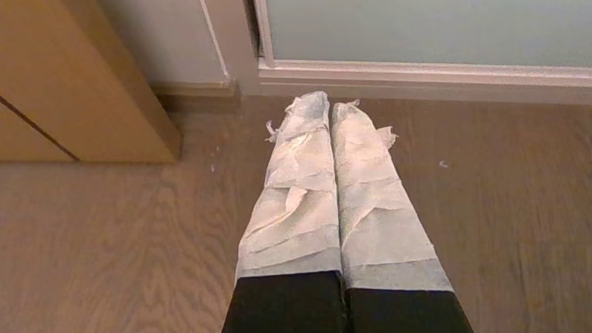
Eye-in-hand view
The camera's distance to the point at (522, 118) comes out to 0.777m.
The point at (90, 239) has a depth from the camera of 0.726m.
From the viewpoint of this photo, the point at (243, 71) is 0.729m away.
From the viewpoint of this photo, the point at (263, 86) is 0.775m away.
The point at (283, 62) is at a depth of 0.740m.
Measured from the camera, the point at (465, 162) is 0.755m away.
